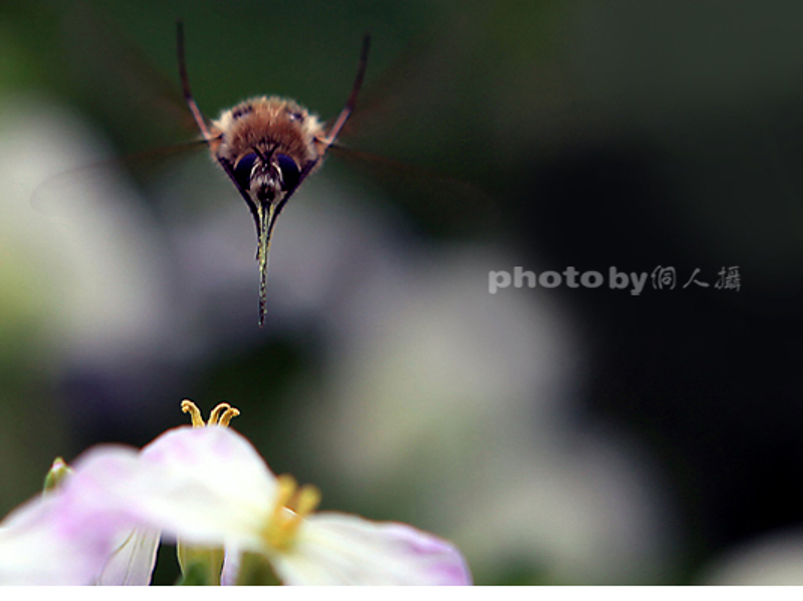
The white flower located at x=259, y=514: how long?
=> Approx. 2.1 centimeters.
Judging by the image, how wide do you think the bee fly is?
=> Approx. 0.9 centimeters.
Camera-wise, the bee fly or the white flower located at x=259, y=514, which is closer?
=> The white flower.
